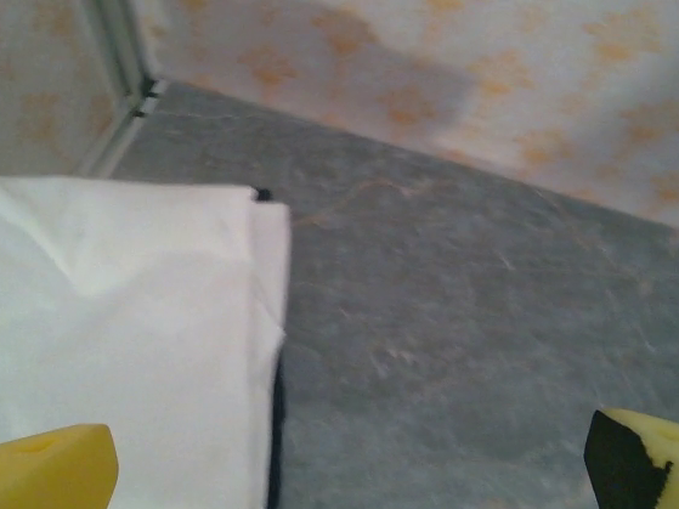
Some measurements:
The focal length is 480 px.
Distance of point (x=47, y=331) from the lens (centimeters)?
25.4
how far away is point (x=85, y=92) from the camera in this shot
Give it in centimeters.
46.1
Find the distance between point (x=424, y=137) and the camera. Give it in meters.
0.493
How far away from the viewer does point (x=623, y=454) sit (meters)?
0.081
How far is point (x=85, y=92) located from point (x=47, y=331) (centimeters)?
30.0
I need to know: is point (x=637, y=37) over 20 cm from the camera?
yep
